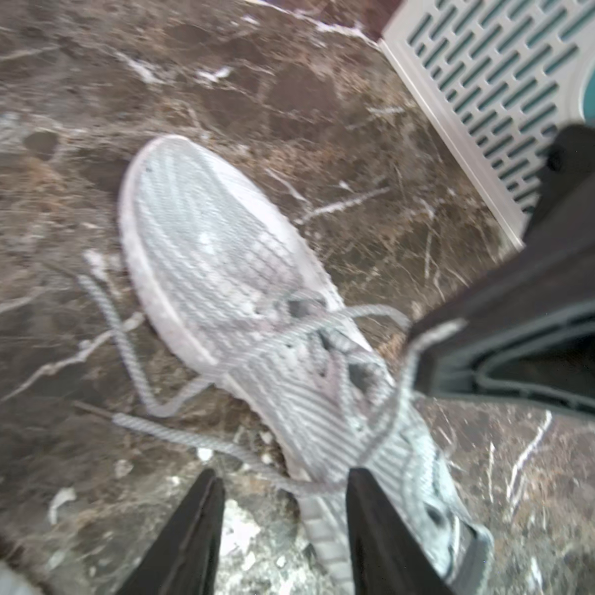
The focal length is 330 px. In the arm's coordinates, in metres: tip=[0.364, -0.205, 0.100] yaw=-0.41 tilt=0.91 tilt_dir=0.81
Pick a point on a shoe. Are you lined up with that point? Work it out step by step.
Shoe: at (242, 304)
Spot straight below the gripper: (217, 462)
Offset right in the picture ≈ -0.004 m
Offset up in the picture ≈ 0.064 m
Picture right, in the arm's axes = (cos(yaw), sin(yaw)) = (cos(-0.41), sin(-0.41)) = (0.917, -0.399)
Picture up, in the arm's axes = (-sin(yaw), cos(yaw)) = (0.399, 0.917)
Move = offset right × picture right + offset up × picture up = -0.004 × (0.917, -0.399) + 0.064 × (0.399, 0.917) = (0.022, 0.060) m
Goal = tip + move = (0.364, -0.205) + (0.022, 0.060) = (0.386, -0.145) m
Distance to move = √(0.022² + 0.060²) = 0.064 m
Lined up (within 0.02 m)? 0.064 ≥ 0.02, so no
